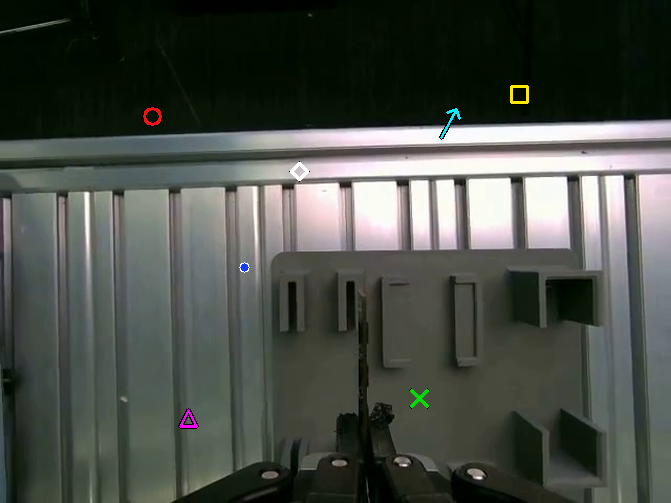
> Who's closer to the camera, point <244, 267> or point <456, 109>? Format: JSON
{"estimate": "point <244, 267>"}
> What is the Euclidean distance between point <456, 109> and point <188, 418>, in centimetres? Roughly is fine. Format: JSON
{"estimate_cm": 102}
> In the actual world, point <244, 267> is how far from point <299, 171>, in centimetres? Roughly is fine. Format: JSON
{"estimate_cm": 8}
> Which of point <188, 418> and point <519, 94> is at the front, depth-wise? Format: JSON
{"estimate": "point <188, 418>"}
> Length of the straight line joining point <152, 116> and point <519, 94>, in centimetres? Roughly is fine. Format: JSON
{"estimate_cm": 96}
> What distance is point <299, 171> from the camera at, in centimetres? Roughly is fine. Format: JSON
{"estimate_cm": 29}
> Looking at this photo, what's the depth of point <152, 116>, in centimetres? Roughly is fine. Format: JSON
{"estimate_cm": 107}
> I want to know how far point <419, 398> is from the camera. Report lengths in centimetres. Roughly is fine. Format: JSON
{"estimate_cm": 28}
